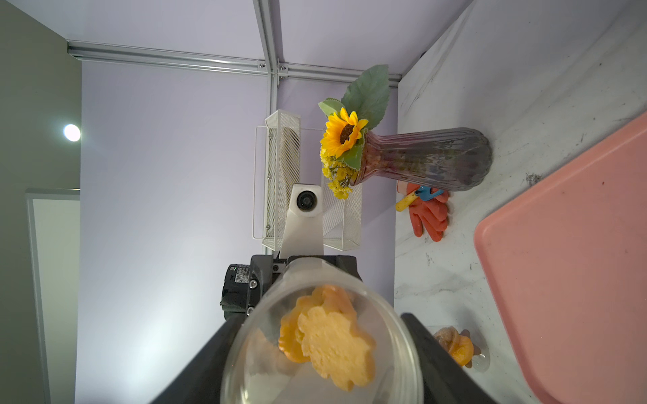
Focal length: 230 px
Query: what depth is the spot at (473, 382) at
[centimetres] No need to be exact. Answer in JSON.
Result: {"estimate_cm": 6}
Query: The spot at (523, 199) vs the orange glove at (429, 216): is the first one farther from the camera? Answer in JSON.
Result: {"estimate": false}
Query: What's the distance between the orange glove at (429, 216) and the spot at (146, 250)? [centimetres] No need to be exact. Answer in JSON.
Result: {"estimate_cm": 78}
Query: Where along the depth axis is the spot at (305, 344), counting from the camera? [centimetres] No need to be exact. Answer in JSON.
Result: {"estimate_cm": 8}
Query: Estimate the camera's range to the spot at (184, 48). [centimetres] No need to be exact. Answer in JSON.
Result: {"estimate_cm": 64}
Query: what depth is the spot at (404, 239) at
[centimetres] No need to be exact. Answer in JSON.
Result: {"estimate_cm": 64}
